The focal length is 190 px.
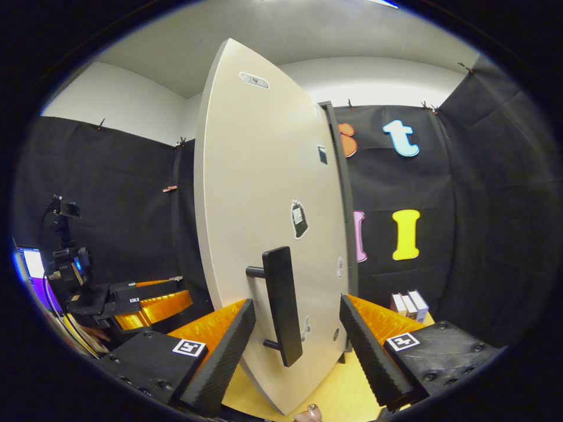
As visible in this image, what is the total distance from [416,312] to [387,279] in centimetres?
57.9

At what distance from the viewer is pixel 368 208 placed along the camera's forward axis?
3.264 feet

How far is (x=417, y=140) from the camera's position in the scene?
2.904 ft

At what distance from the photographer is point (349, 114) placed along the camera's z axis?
3.443 feet

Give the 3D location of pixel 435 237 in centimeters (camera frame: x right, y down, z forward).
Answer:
(90.3, 17.2, 83.3)

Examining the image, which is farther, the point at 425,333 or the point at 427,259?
the point at 427,259

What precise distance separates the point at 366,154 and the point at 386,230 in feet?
1.707

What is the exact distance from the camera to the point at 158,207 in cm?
113.1

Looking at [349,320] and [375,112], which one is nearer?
[349,320]

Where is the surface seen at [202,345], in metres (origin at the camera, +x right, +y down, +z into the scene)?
(-0.043, 0.078, 0.068)

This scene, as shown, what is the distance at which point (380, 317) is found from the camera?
3.62 inches

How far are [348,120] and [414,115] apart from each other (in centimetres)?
48.6

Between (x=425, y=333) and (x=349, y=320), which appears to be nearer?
(x=425, y=333)

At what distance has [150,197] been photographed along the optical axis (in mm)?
1080

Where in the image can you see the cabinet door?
(265, 223)

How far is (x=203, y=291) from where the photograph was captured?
1110 millimetres

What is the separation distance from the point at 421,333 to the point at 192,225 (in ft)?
4.344

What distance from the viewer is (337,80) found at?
111.6 cm
